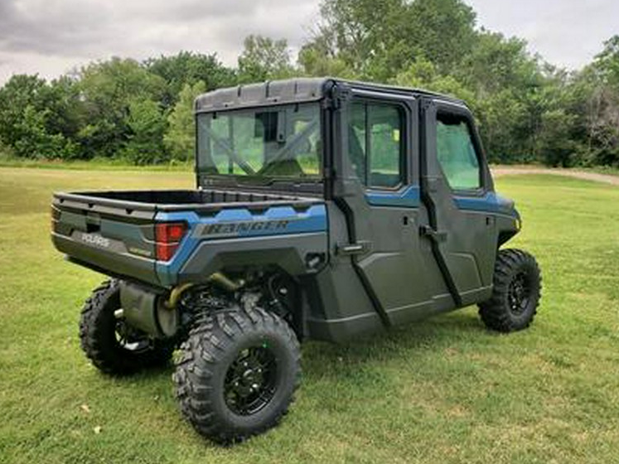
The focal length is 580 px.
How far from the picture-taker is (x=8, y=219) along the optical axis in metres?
12.9

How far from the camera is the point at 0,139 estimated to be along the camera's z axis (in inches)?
2229

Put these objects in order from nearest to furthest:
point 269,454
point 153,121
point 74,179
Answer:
point 269,454 → point 74,179 → point 153,121

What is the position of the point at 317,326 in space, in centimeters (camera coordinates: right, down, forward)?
(6, 65, 398)

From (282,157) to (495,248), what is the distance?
223 centimetres

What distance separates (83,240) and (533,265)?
4098 mm

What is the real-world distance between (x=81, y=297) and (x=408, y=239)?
4187 mm

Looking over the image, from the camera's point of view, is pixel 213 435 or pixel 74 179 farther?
pixel 74 179

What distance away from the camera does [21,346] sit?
5.00 m

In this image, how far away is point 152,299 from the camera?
3647 mm

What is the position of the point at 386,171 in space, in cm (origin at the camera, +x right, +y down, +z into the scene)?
(56, -44, 416)

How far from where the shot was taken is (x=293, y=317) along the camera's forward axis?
4.12 metres

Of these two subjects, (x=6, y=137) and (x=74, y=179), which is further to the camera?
(x=6, y=137)

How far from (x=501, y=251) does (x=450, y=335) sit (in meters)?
0.95

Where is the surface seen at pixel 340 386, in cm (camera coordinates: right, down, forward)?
(22, 112, 421)

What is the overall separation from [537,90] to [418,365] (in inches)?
1878

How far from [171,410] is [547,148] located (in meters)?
45.1

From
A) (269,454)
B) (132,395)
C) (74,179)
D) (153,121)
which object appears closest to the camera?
(269,454)

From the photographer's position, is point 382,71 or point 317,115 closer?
point 317,115

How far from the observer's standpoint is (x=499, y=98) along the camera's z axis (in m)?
45.2

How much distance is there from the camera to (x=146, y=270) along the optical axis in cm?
324

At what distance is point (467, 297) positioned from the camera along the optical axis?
4894mm

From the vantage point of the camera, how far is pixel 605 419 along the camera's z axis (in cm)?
376
